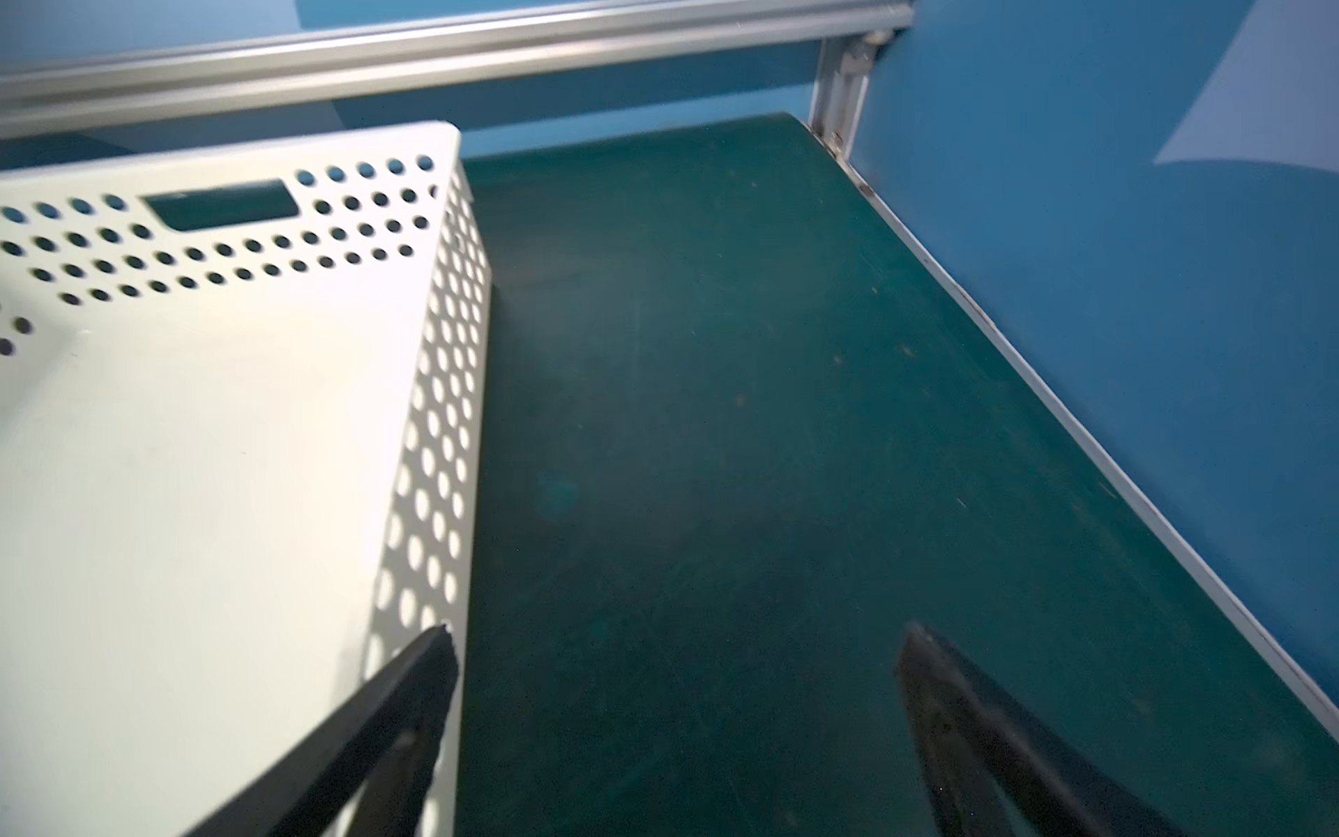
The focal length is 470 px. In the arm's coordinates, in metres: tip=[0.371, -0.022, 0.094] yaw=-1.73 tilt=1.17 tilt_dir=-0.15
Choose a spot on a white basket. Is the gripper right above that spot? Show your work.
White basket: at (434, 434)
Spot straight below the gripper: (675, 724)
Gap right in the image ≈ -0.083 m
Gap up in the image ≈ 0.072 m
Image right, in the arm's axes = (cos(yaw), sin(yaw)) = (cos(-1.73), sin(-1.73)) = (-0.159, -0.987)
Image up, in the arm's axes = (-sin(yaw), cos(yaw)) = (0.987, -0.159)
Move = gap right * image right + gap up * image up = -0.083 * (-0.159, -0.987) + 0.072 * (0.987, -0.159) = (0.084, 0.070) m
New position = tip + move = (0.371, -0.022) + (0.084, 0.070) = (0.455, 0.048) m
Length of the move = sqrt(0.084^2 + 0.070^2) = 0.109 m
Lined up (within 0.02 m)? 0.109 >= 0.02, so no
